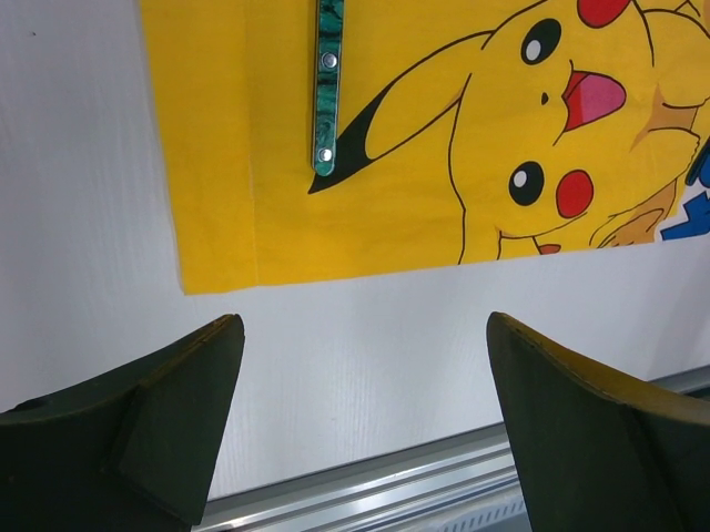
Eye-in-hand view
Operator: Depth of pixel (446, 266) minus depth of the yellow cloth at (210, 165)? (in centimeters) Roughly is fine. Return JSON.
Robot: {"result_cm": 8}
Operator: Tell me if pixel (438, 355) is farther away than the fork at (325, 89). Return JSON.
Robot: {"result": true}
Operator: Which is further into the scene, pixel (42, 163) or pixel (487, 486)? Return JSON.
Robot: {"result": "pixel (487, 486)"}
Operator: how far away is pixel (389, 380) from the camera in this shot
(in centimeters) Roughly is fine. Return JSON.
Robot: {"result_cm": 33}
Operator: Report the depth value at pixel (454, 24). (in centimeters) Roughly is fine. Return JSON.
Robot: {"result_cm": 23}
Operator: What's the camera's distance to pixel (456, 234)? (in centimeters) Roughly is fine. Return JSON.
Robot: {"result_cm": 29}
